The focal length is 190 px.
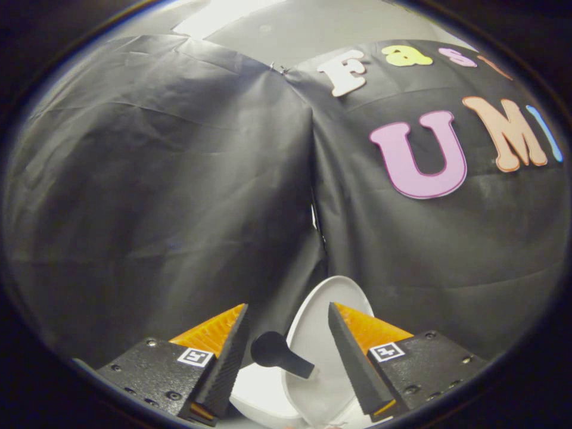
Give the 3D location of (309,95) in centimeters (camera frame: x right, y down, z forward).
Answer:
(11.5, -71.0, 80.0)

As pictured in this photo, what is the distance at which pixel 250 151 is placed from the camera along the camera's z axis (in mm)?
482

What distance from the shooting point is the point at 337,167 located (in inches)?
25.28

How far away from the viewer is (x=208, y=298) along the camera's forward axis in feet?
0.967

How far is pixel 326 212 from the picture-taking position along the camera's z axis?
0.612m

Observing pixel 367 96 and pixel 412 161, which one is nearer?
pixel 412 161

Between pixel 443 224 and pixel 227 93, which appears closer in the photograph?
pixel 443 224

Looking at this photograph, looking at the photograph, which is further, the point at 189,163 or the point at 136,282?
the point at 189,163

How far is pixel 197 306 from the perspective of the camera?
27.7 centimetres

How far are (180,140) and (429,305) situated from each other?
84.7 centimetres

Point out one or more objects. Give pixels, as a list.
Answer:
- toilet lid (316, 333)
- dark knobbed handle (277, 354)

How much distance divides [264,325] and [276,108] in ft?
2.669

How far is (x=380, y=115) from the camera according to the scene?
1.840 feet

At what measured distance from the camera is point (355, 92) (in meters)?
0.629

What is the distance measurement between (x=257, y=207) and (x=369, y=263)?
1.237ft

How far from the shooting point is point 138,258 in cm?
25.0

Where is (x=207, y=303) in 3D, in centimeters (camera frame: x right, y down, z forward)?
(-14.3, 18.2, 28.9)

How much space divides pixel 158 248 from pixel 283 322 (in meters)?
0.307
